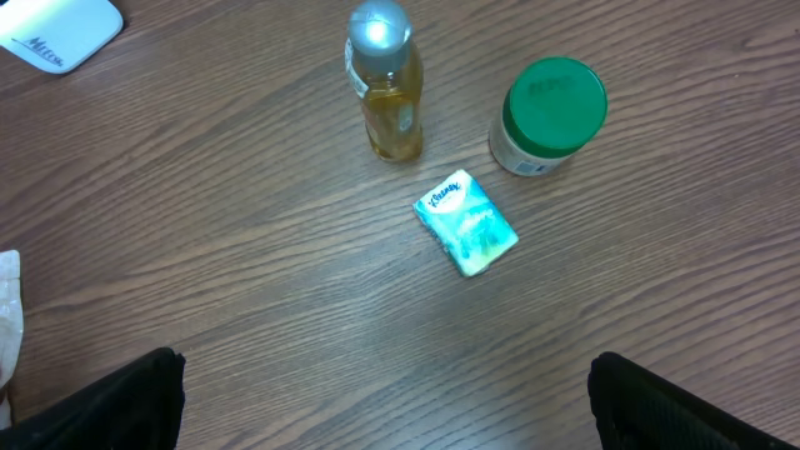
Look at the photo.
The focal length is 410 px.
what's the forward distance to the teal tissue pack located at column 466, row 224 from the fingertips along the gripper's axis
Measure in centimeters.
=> 22.0 centimeters.
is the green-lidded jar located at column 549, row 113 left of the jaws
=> No.
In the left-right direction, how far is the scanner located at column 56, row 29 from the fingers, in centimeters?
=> 29.5 centimeters to the left.
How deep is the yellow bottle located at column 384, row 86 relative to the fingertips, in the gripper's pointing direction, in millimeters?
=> 166 millimeters.
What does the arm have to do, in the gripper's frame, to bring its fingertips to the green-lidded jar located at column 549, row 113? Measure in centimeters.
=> 10.0 centimeters to the right, 2.6 centimeters up, 20.5 centimeters forward.
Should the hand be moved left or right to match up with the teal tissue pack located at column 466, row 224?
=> Right.
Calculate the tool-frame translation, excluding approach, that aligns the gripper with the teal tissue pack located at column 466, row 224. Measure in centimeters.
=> 5.4 centimeters to the right, 6.2 centimeters down.
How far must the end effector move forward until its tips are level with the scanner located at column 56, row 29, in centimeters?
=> 31.0 centimeters.
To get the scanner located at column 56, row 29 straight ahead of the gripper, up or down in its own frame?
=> Up.
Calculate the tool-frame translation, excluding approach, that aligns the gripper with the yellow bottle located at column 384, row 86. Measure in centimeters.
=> 0.8 centimeters to the left, 4.7 centimeters up.
